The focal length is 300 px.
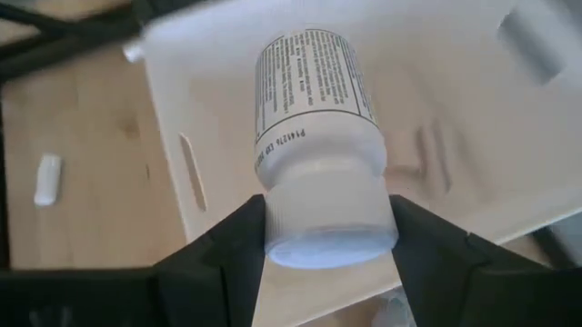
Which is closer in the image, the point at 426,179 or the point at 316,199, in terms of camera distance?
the point at 316,199

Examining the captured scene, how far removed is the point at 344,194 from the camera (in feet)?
0.266

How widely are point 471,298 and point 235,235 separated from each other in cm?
5.1

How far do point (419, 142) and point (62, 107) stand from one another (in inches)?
23.45

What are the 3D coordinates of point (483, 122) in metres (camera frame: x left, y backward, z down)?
(-0.251, -0.380, -0.055)

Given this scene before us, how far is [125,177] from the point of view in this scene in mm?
464

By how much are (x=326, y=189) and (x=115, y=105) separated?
0.543 meters

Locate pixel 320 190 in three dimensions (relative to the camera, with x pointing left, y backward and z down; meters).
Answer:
(-0.008, -0.081, 0.007)

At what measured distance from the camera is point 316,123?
0.297ft

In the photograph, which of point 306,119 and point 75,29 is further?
point 75,29

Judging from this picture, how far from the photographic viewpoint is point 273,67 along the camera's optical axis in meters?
0.113

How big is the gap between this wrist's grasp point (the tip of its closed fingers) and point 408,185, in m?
0.328

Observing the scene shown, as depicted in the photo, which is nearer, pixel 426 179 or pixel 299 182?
pixel 299 182

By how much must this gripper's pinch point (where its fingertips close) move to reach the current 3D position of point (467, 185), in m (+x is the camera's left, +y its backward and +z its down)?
(-0.223, -0.275, 0.009)

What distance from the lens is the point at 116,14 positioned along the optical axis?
21.60 inches

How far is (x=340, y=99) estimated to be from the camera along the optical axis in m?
0.097

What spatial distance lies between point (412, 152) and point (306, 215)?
0.368m

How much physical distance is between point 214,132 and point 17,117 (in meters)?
0.357

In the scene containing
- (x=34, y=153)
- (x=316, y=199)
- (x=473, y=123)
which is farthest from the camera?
(x=34, y=153)

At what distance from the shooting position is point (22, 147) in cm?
49.2

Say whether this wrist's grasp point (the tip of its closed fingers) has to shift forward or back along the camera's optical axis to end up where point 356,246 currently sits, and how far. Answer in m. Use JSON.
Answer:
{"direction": "back", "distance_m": 0.022}

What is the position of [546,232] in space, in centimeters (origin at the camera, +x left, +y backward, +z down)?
(-35.3, -40.2, 9.3)

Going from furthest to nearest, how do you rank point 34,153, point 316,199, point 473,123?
point 34,153
point 473,123
point 316,199

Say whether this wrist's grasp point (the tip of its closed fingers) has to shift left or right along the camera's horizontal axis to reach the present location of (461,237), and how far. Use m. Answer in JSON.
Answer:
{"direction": "right", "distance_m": 0.030}

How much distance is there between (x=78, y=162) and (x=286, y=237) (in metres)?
0.528

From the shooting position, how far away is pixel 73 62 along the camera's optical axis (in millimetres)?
546

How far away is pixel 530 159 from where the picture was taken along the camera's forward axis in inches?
13.11
